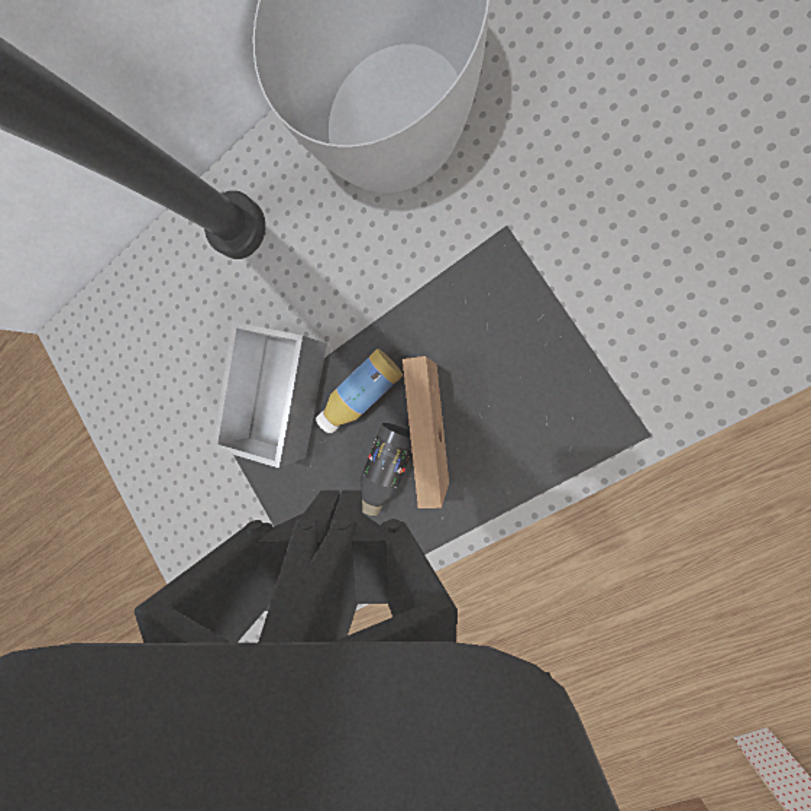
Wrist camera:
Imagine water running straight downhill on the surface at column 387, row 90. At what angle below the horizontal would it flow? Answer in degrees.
0

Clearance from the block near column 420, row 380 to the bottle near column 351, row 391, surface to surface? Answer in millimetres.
18

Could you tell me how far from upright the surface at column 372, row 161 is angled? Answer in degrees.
5

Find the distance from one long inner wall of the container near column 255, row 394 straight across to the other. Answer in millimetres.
87

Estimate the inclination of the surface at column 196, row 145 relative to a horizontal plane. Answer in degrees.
90

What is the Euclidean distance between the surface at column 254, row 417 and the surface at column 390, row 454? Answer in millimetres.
228

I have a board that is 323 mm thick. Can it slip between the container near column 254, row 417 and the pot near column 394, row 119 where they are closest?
no

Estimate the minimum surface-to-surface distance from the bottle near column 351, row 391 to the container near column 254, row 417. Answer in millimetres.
18

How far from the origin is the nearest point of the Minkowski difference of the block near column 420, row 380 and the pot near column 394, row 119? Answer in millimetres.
207

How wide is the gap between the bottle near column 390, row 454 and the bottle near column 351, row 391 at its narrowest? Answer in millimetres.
28

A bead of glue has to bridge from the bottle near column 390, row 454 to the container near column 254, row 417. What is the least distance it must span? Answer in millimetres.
96

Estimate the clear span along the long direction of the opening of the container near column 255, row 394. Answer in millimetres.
154

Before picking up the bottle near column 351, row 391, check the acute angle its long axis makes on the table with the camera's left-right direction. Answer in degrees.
42

